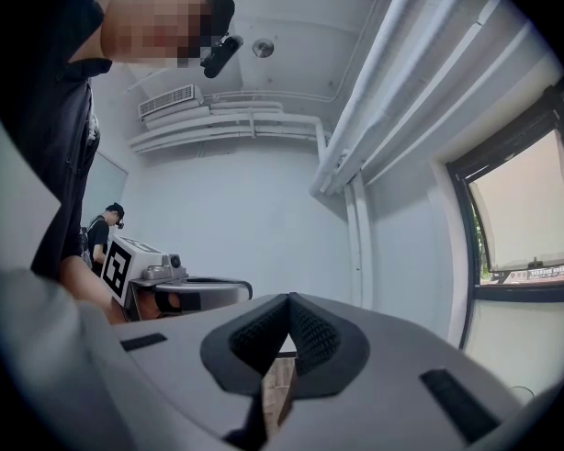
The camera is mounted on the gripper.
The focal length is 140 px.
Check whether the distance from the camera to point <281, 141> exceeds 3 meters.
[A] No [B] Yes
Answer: A
